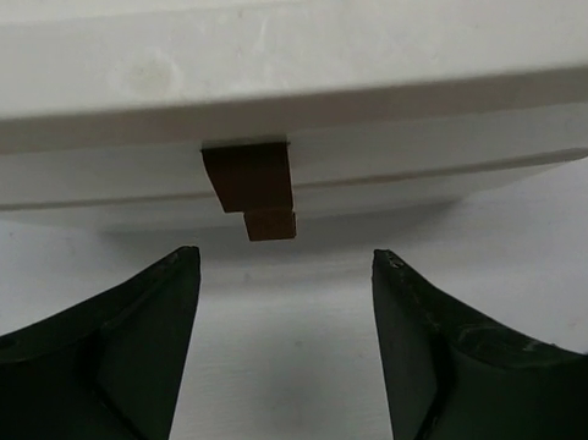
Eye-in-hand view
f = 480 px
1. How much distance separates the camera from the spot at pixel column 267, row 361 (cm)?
31.6 cm from the camera.
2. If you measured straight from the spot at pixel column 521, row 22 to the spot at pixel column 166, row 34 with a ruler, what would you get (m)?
It comes to 0.060 m.
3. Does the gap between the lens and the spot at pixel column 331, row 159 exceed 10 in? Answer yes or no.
No
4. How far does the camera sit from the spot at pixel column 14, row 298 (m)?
The depth is 0.321 m.
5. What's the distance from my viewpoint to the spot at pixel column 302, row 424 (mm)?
I'd estimate 312 mm.
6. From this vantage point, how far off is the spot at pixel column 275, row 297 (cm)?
Looks like 31.9 cm.
